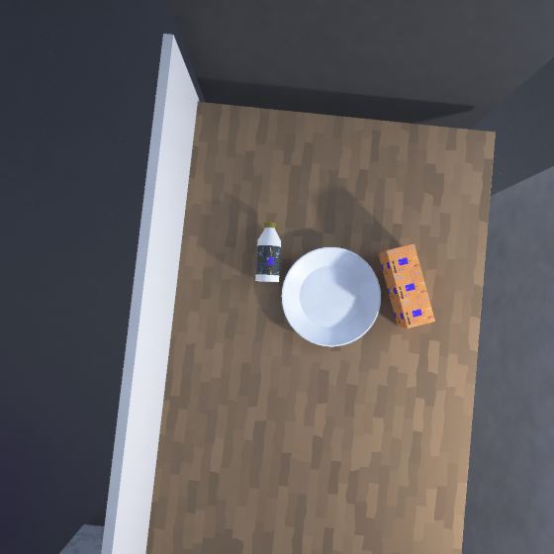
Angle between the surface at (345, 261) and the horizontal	31 degrees
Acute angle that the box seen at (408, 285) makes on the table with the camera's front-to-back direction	15 degrees
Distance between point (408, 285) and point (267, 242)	35.0 centimetres
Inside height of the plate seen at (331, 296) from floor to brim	2.7 centimetres
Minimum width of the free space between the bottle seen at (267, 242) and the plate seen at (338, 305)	1.2 centimetres
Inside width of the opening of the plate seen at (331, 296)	24.1 centimetres
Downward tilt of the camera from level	87 degrees
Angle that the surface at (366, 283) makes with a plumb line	59 degrees
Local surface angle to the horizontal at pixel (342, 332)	31 degrees
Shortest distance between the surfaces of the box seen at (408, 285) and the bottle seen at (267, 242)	25.1 centimetres
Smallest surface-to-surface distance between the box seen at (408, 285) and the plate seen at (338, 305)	2.4 centimetres
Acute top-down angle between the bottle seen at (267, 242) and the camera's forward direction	2 degrees
